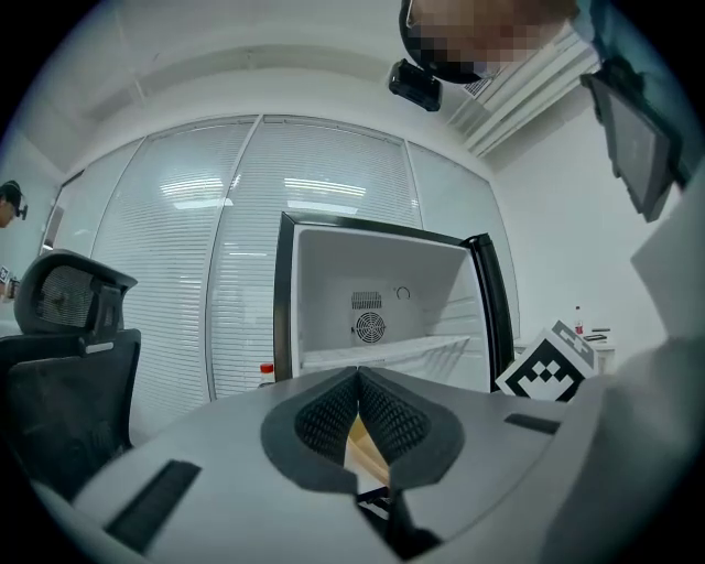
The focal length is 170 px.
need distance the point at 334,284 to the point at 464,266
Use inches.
13.1
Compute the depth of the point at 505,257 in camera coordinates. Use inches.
47.4
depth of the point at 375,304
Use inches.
18.5
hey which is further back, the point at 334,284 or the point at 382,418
point at 334,284
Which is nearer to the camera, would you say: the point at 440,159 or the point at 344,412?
point at 344,412
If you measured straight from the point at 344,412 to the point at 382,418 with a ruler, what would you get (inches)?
1.0
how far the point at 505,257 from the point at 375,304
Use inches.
60.8
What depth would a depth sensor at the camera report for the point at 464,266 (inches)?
13.8
